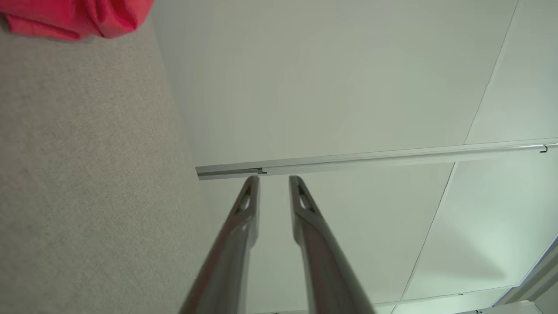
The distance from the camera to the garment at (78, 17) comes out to one hundred thirty-eight millimetres.
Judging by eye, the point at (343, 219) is nine hundred four millimetres from the camera.
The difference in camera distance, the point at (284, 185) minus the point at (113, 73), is six hundred thirteen millimetres.
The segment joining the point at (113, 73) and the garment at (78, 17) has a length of seventy-six millimetres.
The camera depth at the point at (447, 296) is one thousand two hundred fifty-five millimetres.
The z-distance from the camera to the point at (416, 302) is one thousand two hundred sixty millimetres.
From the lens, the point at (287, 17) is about five hundred forty-nine millimetres away.
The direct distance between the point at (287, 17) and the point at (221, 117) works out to three hundred thirty-three millimetres.
